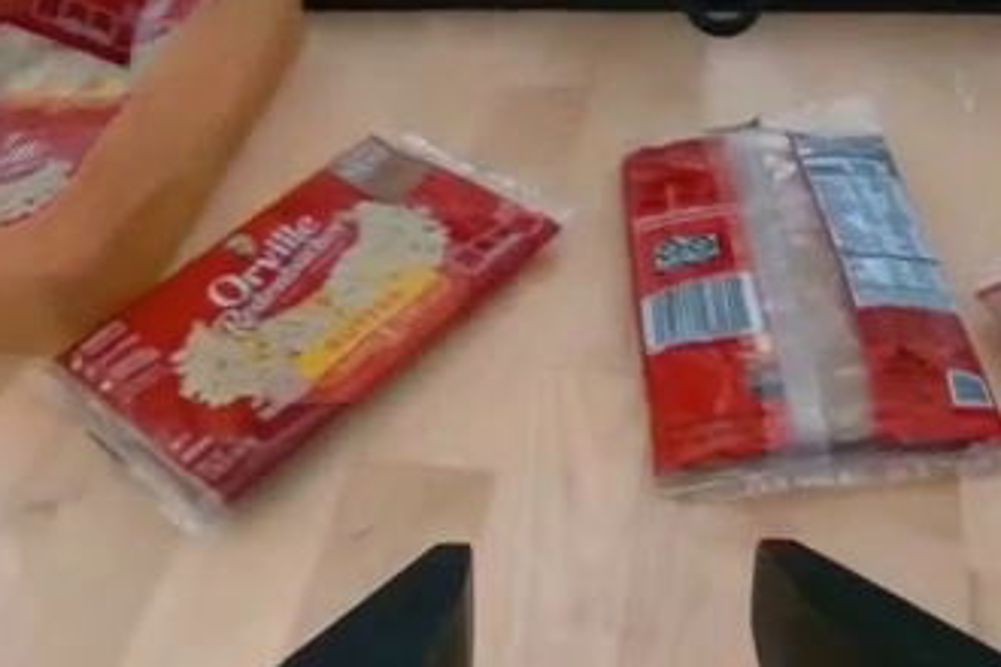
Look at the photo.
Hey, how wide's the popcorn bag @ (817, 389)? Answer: 4.0 inches
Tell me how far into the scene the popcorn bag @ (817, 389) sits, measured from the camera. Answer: 11.9 inches
